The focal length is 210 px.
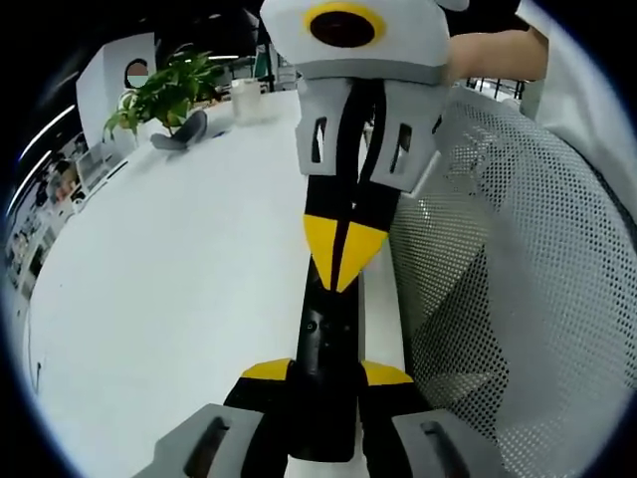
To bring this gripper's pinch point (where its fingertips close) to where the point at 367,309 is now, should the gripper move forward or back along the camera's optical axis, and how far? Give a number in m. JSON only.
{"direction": "forward", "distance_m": 0.025}

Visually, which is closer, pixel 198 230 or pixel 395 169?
pixel 395 169

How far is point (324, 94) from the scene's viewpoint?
0.088m

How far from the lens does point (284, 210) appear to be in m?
0.223

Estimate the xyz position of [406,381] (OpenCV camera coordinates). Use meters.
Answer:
(0.034, 0.055, 0.077)

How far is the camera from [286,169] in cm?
28.4

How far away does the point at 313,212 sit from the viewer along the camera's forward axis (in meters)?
0.114

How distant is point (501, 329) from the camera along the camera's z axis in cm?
11.5

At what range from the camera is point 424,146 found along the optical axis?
8.2 centimetres

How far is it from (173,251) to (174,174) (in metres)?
0.245

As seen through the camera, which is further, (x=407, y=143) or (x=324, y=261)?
(x=324, y=261)

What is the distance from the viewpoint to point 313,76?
0.269 feet

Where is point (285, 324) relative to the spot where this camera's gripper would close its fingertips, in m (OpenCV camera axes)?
(-0.029, -0.002, 0.020)

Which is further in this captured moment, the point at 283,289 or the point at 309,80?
the point at 283,289

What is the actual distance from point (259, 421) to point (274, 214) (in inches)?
7.85

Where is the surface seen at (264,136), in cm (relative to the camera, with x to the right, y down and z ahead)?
(-14.4, -26.5, 39.4)

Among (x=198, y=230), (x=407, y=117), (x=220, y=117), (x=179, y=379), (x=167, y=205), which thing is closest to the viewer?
(x=407, y=117)

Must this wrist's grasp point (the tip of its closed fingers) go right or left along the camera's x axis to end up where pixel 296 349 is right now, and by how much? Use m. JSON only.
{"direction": "left", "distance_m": 0.020}

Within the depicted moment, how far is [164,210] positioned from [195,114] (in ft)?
1.244

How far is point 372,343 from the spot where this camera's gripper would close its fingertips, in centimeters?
3.4

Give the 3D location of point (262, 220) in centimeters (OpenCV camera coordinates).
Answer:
(-7.1, -3.9, 21.3)

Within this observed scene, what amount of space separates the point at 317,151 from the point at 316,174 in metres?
0.013

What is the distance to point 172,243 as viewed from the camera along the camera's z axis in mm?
196

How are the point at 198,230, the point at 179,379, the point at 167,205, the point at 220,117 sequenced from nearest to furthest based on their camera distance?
the point at 179,379
the point at 198,230
the point at 167,205
the point at 220,117

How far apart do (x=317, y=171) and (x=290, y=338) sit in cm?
10.9

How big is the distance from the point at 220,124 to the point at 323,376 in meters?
0.763

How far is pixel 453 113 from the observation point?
15.4 cm
